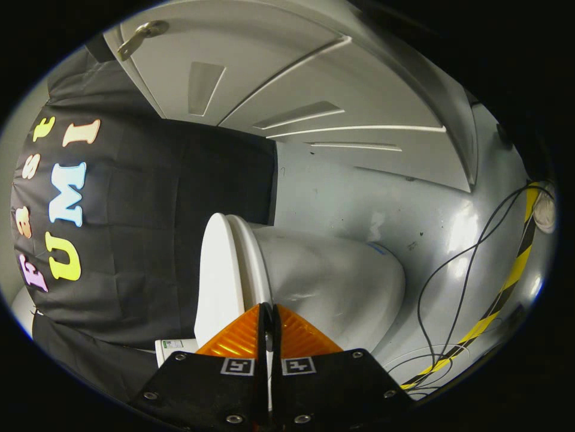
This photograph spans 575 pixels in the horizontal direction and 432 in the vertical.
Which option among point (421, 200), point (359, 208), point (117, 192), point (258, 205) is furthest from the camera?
point (258, 205)

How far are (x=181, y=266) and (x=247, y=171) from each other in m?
0.676

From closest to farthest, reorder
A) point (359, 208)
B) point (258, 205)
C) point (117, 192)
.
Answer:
point (359, 208), point (117, 192), point (258, 205)

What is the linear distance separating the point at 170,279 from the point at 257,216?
0.616m

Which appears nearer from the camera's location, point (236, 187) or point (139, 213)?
point (139, 213)

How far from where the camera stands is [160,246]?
31.80 inches

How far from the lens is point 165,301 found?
0.813 metres

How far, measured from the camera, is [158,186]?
2.594ft

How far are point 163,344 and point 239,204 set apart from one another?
81.9 cm

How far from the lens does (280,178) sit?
101.5 cm

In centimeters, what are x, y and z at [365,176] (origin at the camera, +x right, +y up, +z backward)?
(23.3, 13.7, -54.6)

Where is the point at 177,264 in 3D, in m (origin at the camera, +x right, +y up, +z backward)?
(-0.553, -0.277, -0.853)

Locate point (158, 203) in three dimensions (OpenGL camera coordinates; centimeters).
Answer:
(-61.7, 7.8, -79.7)

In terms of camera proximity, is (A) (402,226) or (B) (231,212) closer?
(A) (402,226)

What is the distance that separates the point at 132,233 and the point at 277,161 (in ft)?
3.046

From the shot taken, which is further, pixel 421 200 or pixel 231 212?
pixel 231 212

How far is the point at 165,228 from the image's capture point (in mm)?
819

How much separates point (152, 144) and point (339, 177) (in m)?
0.890

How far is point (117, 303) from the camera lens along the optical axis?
0.668m

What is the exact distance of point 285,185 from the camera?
3.143ft

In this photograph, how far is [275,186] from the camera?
1112mm

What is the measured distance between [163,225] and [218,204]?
1.024 feet

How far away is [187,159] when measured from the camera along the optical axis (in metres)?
0.855
